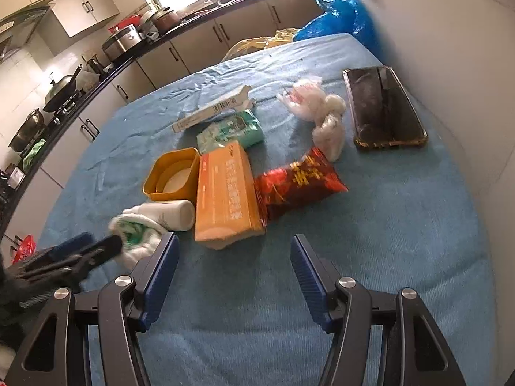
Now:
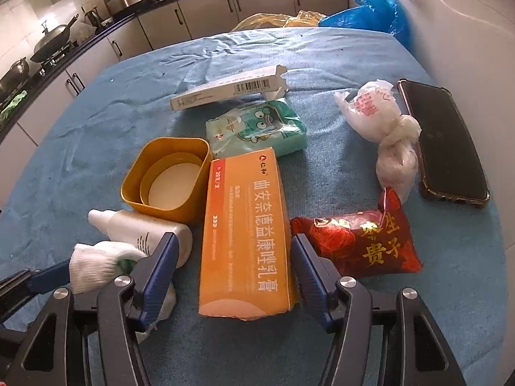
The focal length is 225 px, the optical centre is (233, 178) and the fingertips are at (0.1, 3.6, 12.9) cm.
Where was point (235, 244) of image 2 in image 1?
[216, 197]
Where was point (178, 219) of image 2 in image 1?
[182, 197]
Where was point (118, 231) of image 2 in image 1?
[143, 211]
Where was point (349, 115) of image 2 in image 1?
[290, 107]
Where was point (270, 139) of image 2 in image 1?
[236, 136]
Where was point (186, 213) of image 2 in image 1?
[187, 191]
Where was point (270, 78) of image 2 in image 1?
[236, 96]
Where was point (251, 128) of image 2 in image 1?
[224, 133]
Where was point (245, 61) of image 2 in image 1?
[226, 87]
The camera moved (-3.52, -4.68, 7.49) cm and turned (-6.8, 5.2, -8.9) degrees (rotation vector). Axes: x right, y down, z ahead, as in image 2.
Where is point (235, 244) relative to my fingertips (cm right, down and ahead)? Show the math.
In image 1: (216, 197)
Lens distortion: small
With the camera's turn undone = (216, 197) rotated by (6.8, -5.2, 8.9) degrees = (195, 166)
Shift in y = 166 − 244 = -78 px
Pixels from centre = 166 − 178 = -12 px
Depth = (focal length × move down − pixels from centre × move ahead) ÷ shift = (225 × (-4.68) − (-12) × 7.49) ÷ (-78) = (-1053 − (-89.88)) ÷ (-78) = -963.12 ÷ (-78) = 12.3 cm
Right of the camera = (x − centre x) × depth ÷ focal length = (235 − 233) × 12.3 ÷ 225 = 0.1 cm
Down from the camera = (y − centre y) × depth ÷ focal length = (244 − 178) × 12.3 ÷ 225 = 3.6 cm
From the fingertips = (right, down, depth) − fingertips = (0.1, 3.6, 12.3) − (0.1, 3.6, 12.9) = (0.0, 0.0, -0.6) cm
Between the fingers? yes
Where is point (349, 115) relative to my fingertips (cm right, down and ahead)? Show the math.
In image 1: (290, 107)
Lens distortion: too large to triangulate
Depth ≈ 15.4 cm
Right of the camera ≈ 9.0 cm
Down from the camera ≈ -4.9 cm
From the fingertips = (right, down, depth) − fingertips = (9.0, -4.9, 15.4) − (0.1, 3.6, 12.9) = (8.9, -8.5, 2.5) cm
Between the fingers? no
